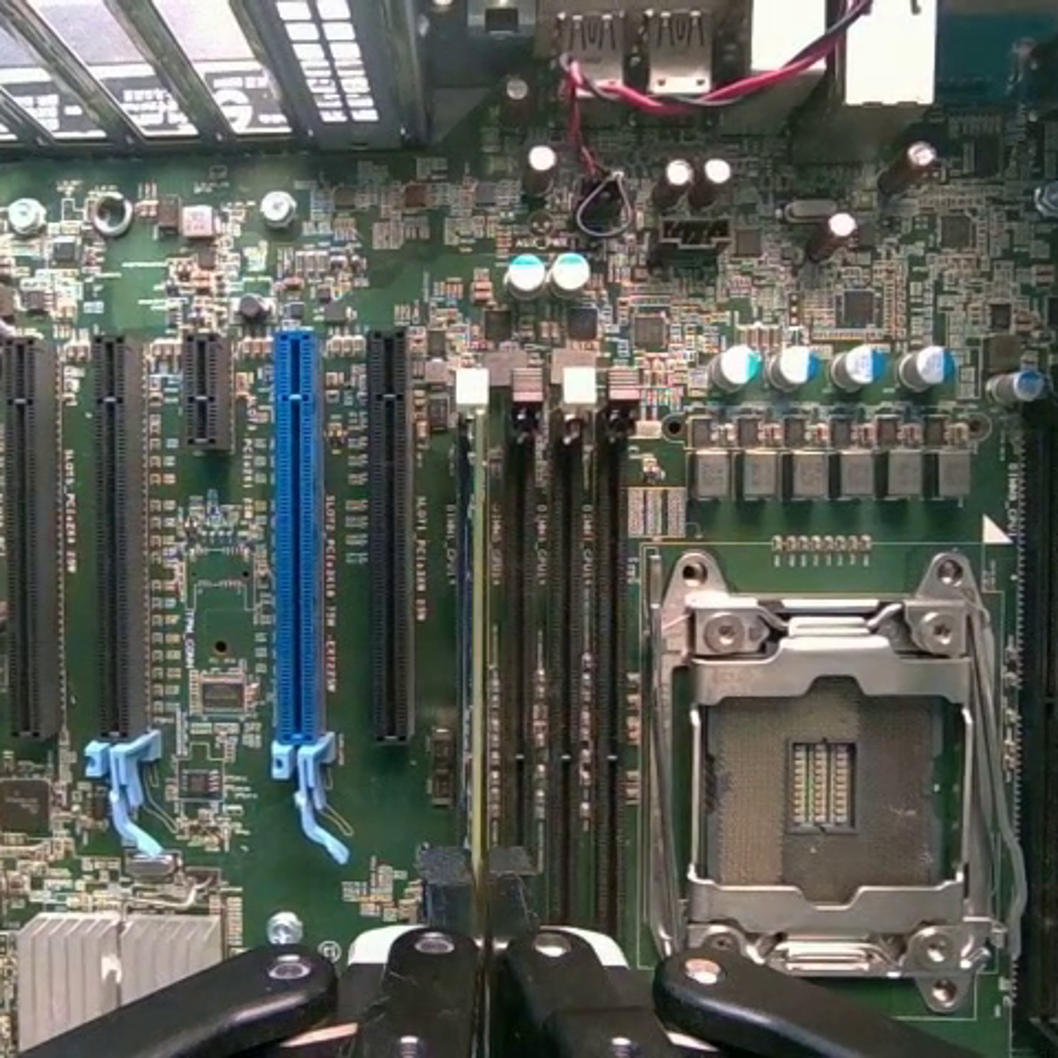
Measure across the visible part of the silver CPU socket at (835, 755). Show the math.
Real span: about 8.4 cm
Edge pixels: (834, 974), (837, 597)
Span in the image = sqrt((837 - 834)^2 + (974 - 597)^2) = 377 px
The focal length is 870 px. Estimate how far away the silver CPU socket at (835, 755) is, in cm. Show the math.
Distance = focal length * real span / span in the image = 870 * 8.4 / 377 = 19.4 cm
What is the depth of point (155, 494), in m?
0.20
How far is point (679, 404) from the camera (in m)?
0.19
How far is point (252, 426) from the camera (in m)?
0.20
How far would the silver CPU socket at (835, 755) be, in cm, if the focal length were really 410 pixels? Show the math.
Distance = focal length * real span / span in the image = 410 * 8.4 / 377 = 9.1 cm
